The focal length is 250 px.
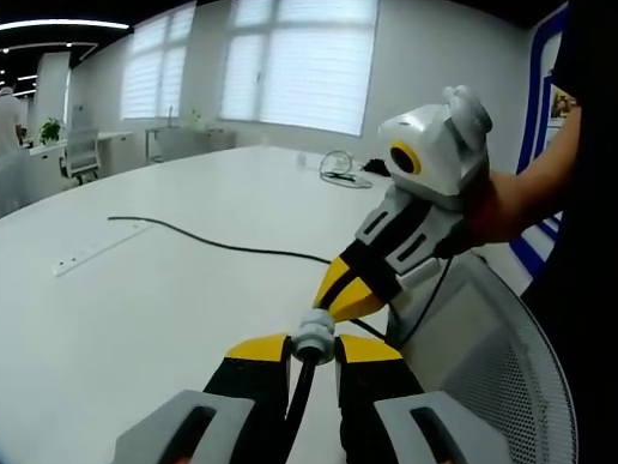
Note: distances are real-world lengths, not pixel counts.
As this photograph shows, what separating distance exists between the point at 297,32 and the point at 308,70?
49.6cm

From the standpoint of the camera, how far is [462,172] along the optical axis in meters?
0.14

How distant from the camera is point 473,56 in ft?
5.17

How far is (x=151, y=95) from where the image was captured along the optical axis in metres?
3.05

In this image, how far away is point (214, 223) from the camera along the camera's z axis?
62.5 cm

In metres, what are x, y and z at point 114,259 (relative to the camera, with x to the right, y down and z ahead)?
(-0.399, 0.060, 0.405)

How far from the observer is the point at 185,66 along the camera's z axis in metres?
2.69

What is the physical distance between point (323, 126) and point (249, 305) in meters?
2.37

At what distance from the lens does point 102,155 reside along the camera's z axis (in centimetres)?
252.0

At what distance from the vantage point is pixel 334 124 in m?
2.38

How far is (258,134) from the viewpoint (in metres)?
2.70

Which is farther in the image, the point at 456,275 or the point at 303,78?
the point at 303,78

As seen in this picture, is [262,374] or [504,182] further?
[504,182]

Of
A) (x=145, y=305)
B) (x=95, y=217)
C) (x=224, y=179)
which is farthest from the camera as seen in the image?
(x=224, y=179)

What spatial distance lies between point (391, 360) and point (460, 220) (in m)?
0.12

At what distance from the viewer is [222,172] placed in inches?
43.68

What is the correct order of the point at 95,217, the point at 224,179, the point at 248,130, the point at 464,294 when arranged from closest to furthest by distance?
the point at 464,294, the point at 95,217, the point at 224,179, the point at 248,130

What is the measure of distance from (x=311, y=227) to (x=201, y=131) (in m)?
2.31

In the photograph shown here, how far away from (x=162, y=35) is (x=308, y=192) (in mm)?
4150

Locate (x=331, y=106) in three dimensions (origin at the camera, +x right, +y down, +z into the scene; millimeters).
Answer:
(222, -1264, 2321)

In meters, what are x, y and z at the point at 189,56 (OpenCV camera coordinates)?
(-1.677, -2.416, 2.618)

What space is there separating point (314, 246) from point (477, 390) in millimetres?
460

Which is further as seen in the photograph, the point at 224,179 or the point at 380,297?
the point at 224,179
